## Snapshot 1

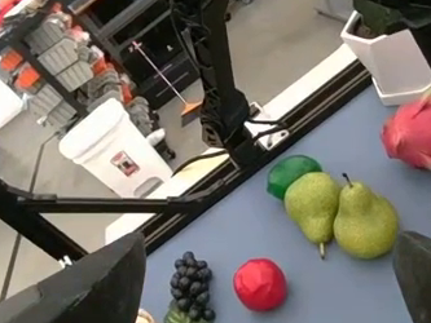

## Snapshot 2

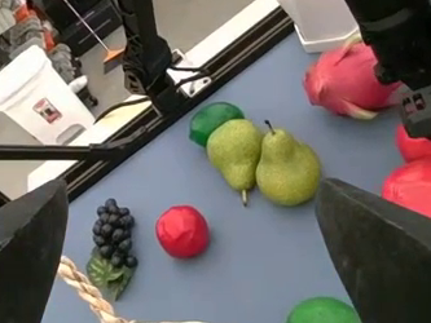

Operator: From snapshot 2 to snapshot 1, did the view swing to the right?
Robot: no
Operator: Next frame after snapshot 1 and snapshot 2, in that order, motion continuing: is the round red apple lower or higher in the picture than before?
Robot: higher
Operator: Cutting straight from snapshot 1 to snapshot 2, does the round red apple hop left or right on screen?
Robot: left
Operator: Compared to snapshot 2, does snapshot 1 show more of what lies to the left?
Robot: yes
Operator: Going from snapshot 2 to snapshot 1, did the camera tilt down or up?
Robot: up
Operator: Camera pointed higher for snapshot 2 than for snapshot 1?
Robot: no
